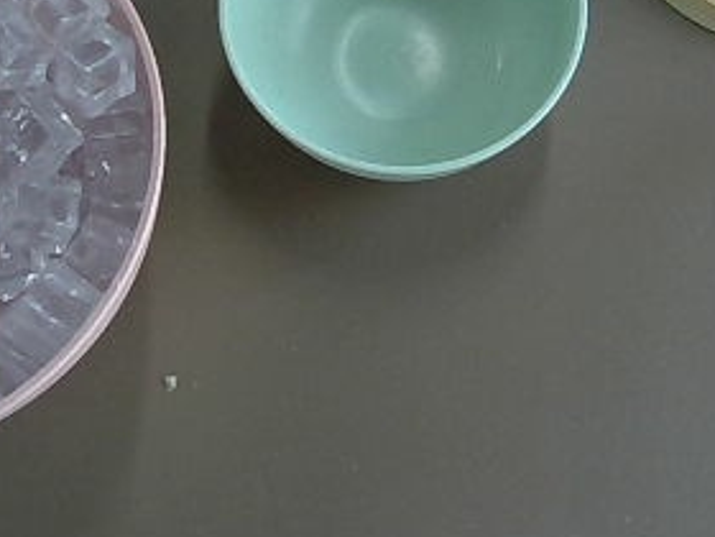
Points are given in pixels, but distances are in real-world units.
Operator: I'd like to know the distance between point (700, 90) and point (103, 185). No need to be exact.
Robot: I get 245 millimetres.
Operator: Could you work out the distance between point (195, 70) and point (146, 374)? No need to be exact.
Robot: Approximately 125 millimetres.
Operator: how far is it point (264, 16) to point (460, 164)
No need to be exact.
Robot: Around 101 millimetres, point to point.
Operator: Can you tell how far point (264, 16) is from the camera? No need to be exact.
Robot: I'd say 447 millimetres.
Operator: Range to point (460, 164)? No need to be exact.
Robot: Maybe 410 millimetres.
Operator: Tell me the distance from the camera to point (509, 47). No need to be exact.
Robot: 454 millimetres or so.
